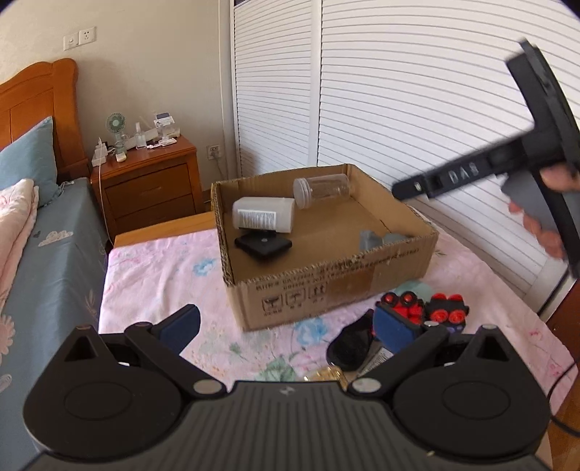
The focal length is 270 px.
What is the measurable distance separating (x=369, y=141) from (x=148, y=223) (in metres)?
0.959

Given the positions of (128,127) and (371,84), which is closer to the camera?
(371,84)

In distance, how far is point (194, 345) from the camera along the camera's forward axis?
265 millimetres

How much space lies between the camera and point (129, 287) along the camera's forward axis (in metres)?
0.327

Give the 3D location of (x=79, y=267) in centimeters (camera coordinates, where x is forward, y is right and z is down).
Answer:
(56.4, -55.1, 6.3)

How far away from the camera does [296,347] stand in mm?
265

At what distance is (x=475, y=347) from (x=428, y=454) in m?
0.048

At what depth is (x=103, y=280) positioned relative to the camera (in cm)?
73.4

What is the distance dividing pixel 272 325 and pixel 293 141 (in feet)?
2.801

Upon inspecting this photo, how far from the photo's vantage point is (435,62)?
1.326 feet

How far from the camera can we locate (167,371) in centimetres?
6.4

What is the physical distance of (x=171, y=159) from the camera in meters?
0.997

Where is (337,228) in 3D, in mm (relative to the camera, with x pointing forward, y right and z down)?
(409, 77, -22)

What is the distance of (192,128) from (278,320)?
1.381 m

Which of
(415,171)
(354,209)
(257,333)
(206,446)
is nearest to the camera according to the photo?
(206,446)

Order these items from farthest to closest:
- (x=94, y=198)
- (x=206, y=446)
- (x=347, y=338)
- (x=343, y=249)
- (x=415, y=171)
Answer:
(x=94, y=198) > (x=415, y=171) > (x=343, y=249) > (x=347, y=338) > (x=206, y=446)

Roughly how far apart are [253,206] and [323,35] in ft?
2.087

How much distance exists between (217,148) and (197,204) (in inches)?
18.96

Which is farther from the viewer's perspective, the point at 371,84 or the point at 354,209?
the point at 371,84

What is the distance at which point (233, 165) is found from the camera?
1582 mm

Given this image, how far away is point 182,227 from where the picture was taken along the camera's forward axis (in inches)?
17.46

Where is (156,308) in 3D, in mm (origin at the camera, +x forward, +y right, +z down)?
(303, -163, 81)

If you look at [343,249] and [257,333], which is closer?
[257,333]
